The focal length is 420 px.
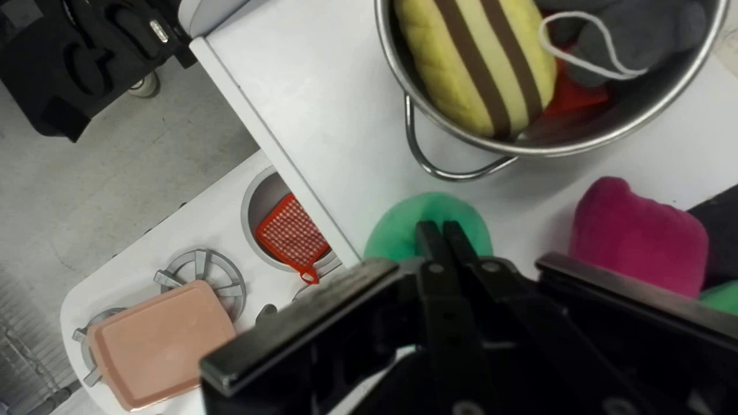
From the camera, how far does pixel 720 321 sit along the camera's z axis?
0.329 ft

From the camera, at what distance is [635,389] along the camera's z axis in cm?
7.5

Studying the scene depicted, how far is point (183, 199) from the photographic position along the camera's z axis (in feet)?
3.592

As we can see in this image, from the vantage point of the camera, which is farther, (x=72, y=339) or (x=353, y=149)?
(x=72, y=339)

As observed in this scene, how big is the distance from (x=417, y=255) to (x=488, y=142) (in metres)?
0.052

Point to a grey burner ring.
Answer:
(230,290)

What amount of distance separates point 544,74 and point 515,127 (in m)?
0.022

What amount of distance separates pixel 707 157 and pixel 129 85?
41.6cm

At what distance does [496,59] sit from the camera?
0.160 meters

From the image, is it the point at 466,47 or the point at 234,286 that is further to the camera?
the point at 234,286

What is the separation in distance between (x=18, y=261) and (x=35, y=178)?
24.4 cm

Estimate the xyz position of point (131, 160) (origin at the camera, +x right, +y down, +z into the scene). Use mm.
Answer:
(-610, -121, 1090)

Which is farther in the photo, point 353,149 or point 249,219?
point 249,219

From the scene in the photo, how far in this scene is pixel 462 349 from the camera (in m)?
0.086

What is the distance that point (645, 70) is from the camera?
0.520 feet

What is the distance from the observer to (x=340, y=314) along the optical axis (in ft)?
0.341

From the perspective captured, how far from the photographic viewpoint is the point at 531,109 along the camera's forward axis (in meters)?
0.162

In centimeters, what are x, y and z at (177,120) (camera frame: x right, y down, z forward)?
(-47.9, -21.9, 106.2)
